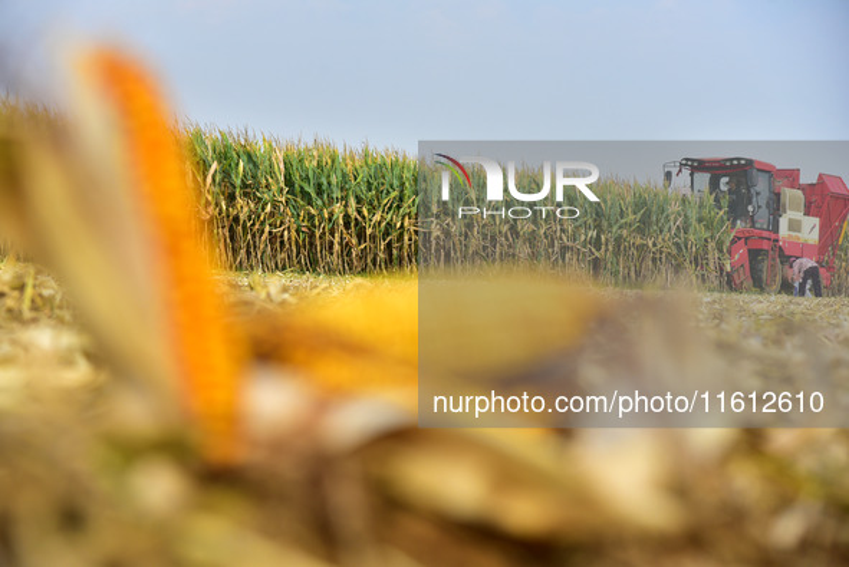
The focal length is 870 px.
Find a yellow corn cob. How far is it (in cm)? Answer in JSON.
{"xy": [175, 250], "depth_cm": 34.7}
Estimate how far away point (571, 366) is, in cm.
36.7
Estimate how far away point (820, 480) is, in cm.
36.4
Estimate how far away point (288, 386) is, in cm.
35.5
